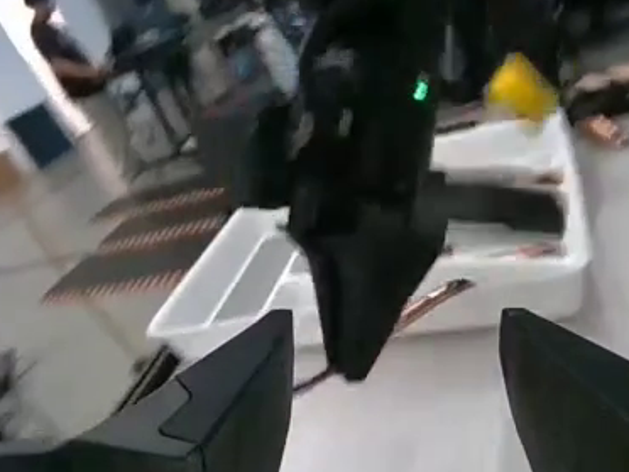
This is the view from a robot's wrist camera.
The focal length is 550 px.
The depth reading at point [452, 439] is 34 centimeters.
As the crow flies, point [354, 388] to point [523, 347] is 34 centimeters.
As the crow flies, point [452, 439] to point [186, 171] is 434 centimeters.
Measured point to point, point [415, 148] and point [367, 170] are 2 centimeters apart.
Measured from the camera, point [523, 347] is 9 centimeters away.
